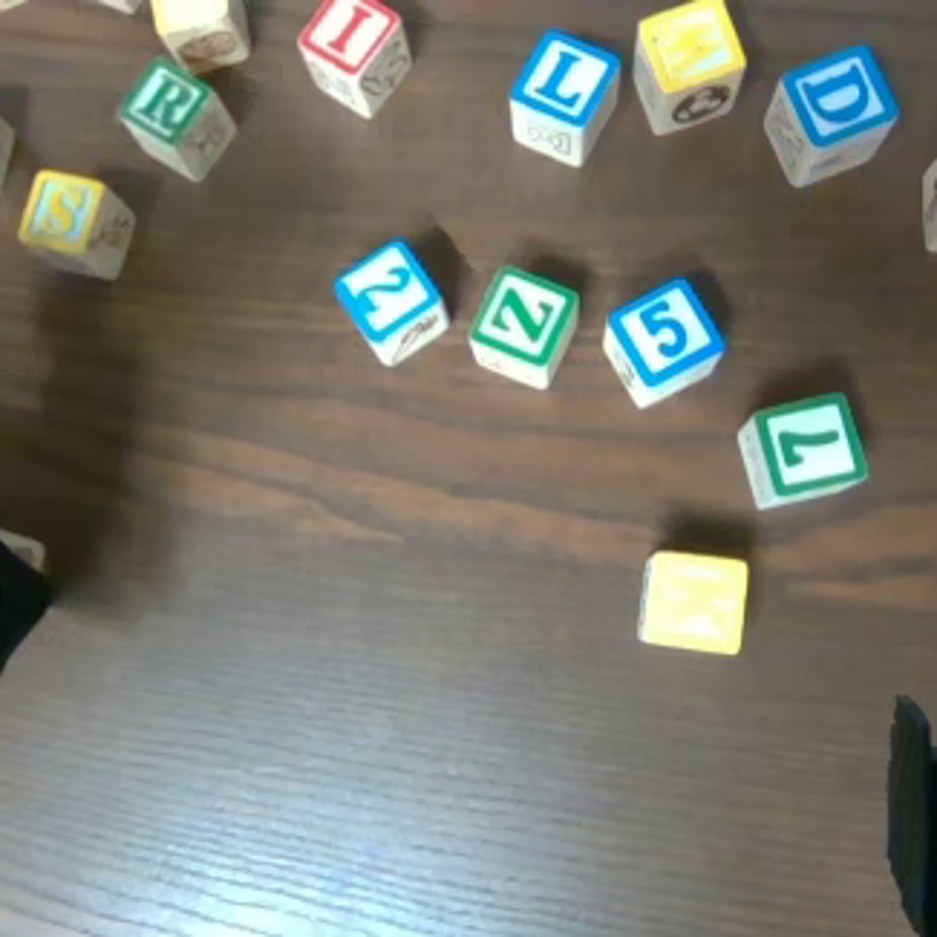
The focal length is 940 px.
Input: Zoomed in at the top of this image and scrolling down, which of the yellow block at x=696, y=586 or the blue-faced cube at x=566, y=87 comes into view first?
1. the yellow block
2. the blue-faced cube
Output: 2
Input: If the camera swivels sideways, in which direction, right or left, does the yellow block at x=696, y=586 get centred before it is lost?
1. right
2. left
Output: 1
